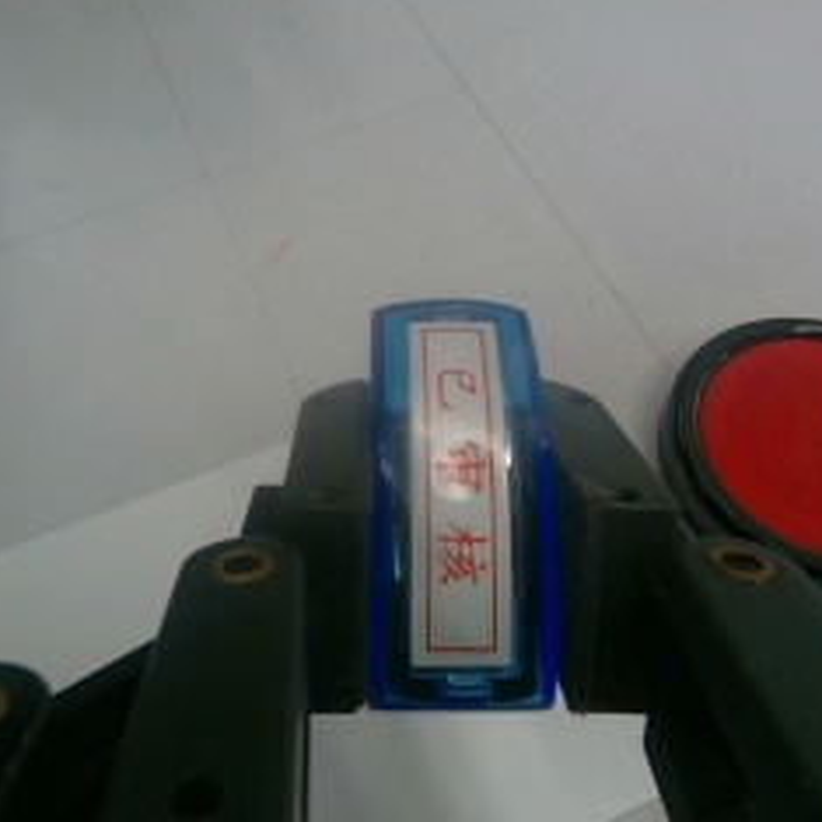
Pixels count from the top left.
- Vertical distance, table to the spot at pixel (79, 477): 0 mm
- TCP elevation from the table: 73 mm
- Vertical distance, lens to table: 176 mm
